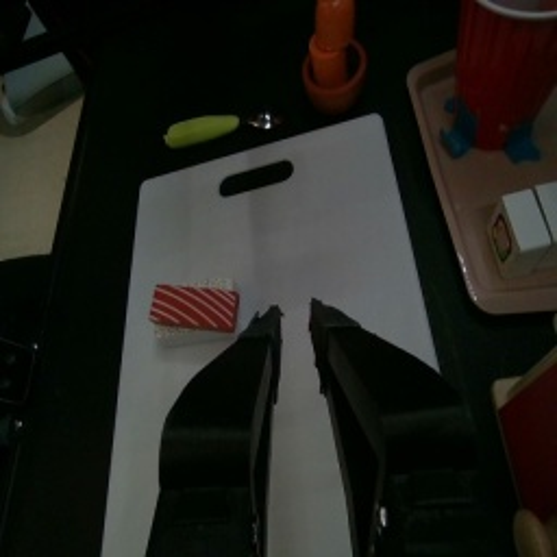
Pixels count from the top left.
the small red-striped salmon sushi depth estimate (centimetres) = 28.6
